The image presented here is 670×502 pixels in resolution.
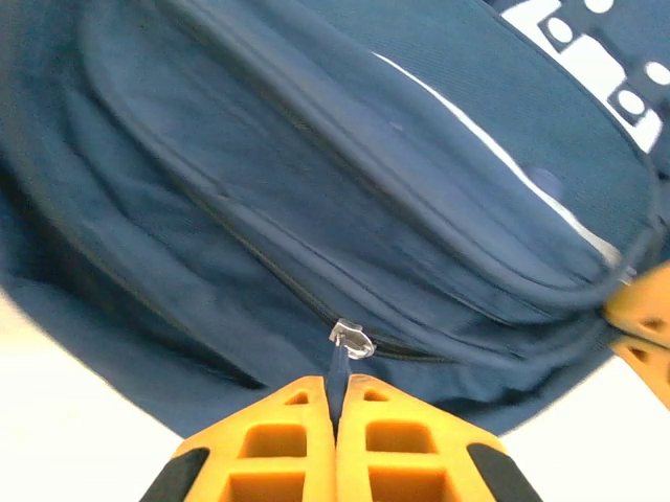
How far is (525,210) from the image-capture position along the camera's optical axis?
0.148 m

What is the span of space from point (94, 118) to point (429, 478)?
0.145 meters

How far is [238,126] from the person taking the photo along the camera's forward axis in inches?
5.33

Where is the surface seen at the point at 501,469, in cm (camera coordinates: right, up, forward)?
(2.4, -3.1, 5.7)

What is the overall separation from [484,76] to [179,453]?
19.5 centimetres

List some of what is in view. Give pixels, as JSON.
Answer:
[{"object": "silver slider", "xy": [353, 341]}]

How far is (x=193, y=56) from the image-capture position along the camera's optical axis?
0.432ft

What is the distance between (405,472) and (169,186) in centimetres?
11.7

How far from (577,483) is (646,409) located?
8.6cm

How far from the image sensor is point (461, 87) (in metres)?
0.185

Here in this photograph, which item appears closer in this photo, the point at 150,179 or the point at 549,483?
the point at 150,179

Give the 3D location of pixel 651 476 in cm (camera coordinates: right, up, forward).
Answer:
(22.8, -16.2, 28.7)

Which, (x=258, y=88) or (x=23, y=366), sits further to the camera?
(x=23, y=366)

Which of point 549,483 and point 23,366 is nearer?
point 23,366

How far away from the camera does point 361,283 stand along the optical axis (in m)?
0.139

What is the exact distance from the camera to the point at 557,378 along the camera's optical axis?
0.167 m

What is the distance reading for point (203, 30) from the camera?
128mm

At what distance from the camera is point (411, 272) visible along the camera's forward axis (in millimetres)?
143
